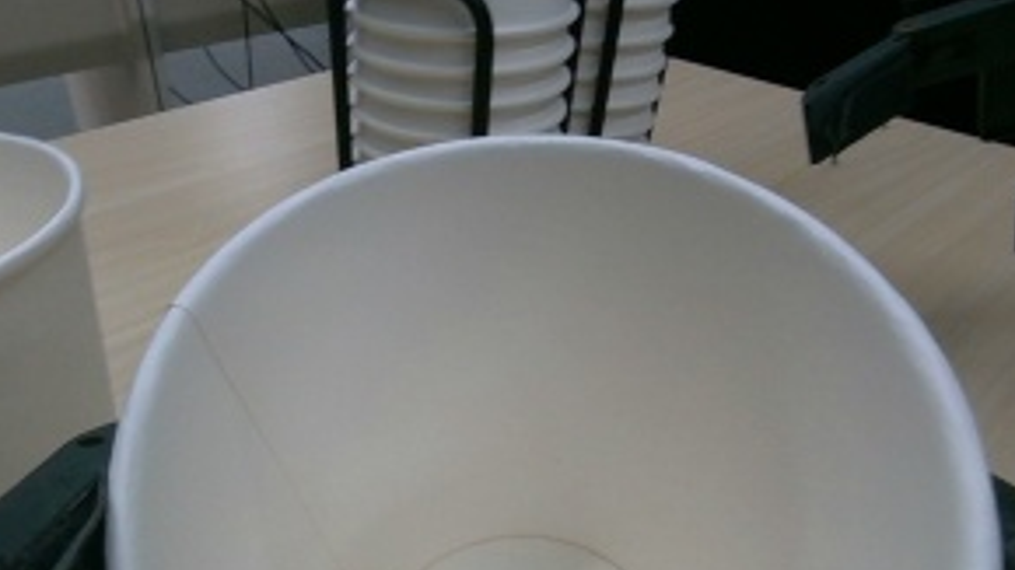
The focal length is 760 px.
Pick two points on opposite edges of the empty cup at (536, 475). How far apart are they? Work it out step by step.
Actual span ≈ 7.9 cm
Opposite edges: (110, 475), (988, 475)
Span in pixels = 988 - 110 = 878 px
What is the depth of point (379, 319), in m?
0.101
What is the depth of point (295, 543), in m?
0.102
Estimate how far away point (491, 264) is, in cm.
10.1
